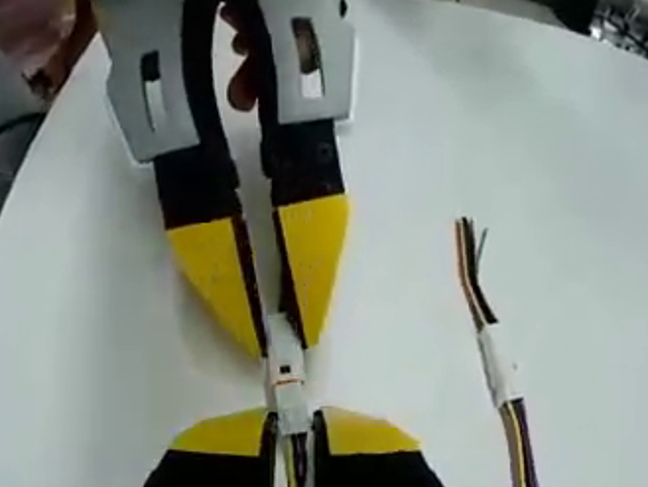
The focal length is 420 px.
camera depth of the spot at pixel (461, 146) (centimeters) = 25.6
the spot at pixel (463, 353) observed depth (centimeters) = 16.1
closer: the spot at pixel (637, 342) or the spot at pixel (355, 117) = spot at pixel (637, 342)
